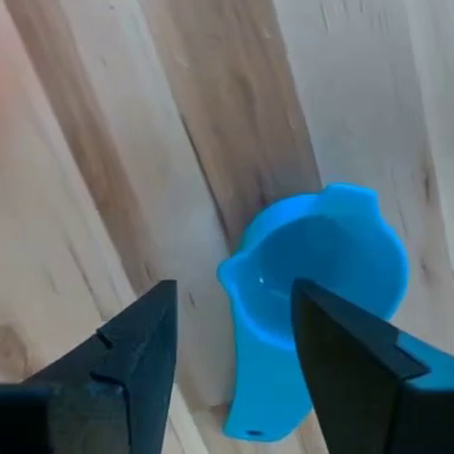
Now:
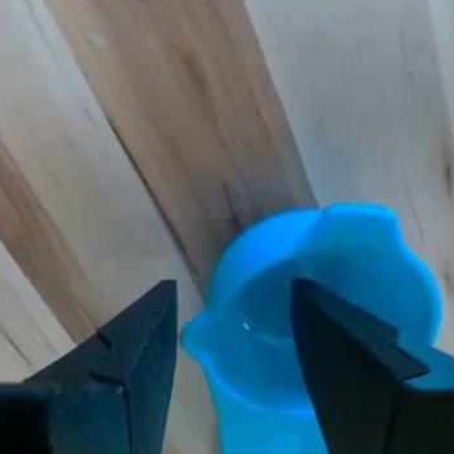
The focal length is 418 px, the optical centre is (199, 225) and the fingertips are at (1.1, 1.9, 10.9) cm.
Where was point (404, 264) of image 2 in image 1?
[382, 233]
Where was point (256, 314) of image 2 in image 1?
[271, 271]
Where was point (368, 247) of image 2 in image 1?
[357, 218]
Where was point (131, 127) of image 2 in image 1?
[196, 123]
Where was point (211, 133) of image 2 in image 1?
[252, 132]
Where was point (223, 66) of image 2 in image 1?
[265, 87]
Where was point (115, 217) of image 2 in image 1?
[175, 188]
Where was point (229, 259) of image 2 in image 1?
[254, 227]
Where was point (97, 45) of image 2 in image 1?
[181, 65]
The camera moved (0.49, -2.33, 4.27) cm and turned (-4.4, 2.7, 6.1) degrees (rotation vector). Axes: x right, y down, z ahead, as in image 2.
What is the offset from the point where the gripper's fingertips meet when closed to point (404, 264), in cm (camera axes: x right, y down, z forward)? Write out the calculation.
Match in image 1: (382, 233)
Lens distortion: small
With the camera's turn undone = (382, 233) rotated by (4.4, -2.7, -6.1) degrees = (358, 183)
Parallax in y = 183 − 264 = -81 px
Pixels from centre = 183 − 225 = -42 px
Depth = (focal length × move down − pixels from centre × move ahead) / parallax = (418 × (-2.33) − (-42) × 4.27) / (-81) = (-973.94 − (-179.34)) / (-81) = -794.6 / (-81) = 9.8 cm
Right of the camera = (x − centre x) × depth / focal length = (404 − 199) × 9.8 / 418 = 4.8 cm
Down from the camera = (y − centre y) × depth / focal length = (264 − 225) × 9.8 / 418 = 0.9 cm
Offset = (right, down, depth) − fingertips = (4.8, 0.9, 9.8) − (1.1, 1.9, 10.9) = (3.7, -1.0, -1.1) cm
Is that point where the fingertips would close? maybe
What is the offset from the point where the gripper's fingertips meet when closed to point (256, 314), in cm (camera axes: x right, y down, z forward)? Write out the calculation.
Match in image 1: (271, 271)
Lens distortion: small
With the camera's turn undone = (271, 271) rotated by (4.4, -2.7, -6.1) degrees = (253, 232)
Parallax in y = 232 − 314 = -82 px
Pixels from centre = 232 − 225 = 7 px
Depth = (focal length × move down − pixels from centre × move ahead) / parallax = (418 × (-2.33) − 7 × 4.27) / (-82) = (-973.94 − 29.89) / (-82) = -1003.83 / (-82) = 12.2 cm
Right of the camera = (x − centre x) × depth / focal length = (256 − 199) × 12.2 / 418 = 1.7 cm
Down from the camera = (y − centre y) × depth / focal length = (314 − 225) × 12.2 / 418 = 2.6 cm
Offset = (right, down, depth) − fingertips = (1.7, 2.6, 12.2) − (1.1, 1.9, 10.9) = (0.6, 0.7, 1.3) cm
Is that point where the fingertips would close? maybe
